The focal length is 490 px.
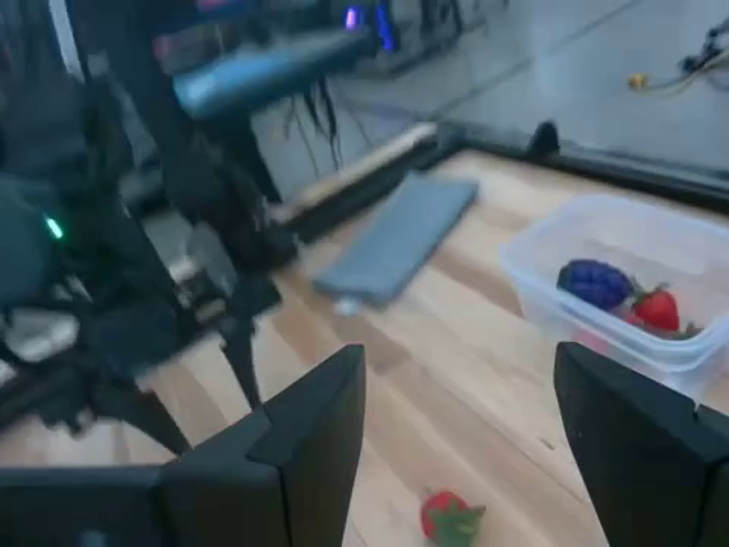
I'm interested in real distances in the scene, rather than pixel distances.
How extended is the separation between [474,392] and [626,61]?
347.7 cm

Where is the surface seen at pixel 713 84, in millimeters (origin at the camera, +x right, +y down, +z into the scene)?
(1878, -1023, 2476)

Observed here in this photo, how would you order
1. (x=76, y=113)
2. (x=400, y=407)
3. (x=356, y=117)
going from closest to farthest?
(x=76, y=113), (x=400, y=407), (x=356, y=117)

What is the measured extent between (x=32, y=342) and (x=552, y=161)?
75.6 cm

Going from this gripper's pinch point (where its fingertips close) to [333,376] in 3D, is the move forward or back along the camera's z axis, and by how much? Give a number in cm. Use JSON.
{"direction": "back", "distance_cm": 1.9}

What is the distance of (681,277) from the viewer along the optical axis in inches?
16.46

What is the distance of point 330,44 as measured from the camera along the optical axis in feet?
3.654

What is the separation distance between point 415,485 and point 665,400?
316 mm

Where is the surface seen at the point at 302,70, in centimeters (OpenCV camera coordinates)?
(-12.9, -43.6, 108.2)

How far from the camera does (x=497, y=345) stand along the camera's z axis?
43.4 cm

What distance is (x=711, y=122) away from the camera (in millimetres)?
2203

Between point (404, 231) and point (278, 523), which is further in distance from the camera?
point (404, 231)

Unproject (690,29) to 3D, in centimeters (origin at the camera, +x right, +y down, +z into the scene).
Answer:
(219.3, -164.7, 310.9)

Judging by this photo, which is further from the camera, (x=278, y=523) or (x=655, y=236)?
(x=655, y=236)

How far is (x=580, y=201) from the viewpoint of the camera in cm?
41.8

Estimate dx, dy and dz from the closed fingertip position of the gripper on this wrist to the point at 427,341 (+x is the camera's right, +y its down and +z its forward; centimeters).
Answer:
(3.9, 4.6, 36.5)

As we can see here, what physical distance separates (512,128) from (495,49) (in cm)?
172.9

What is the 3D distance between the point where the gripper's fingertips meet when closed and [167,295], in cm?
28.1

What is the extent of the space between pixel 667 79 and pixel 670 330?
118.54 inches

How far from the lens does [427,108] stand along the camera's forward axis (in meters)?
3.614

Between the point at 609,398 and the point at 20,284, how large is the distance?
1.107ft

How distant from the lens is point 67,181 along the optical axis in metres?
0.339

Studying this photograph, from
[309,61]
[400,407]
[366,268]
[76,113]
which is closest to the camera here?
[76,113]

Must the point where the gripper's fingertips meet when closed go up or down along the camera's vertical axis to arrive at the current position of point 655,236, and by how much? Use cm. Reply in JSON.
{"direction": "up", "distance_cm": 4.9}

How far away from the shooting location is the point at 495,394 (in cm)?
39.5

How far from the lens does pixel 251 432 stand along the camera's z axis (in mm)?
69

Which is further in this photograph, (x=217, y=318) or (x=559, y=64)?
(x=559, y=64)
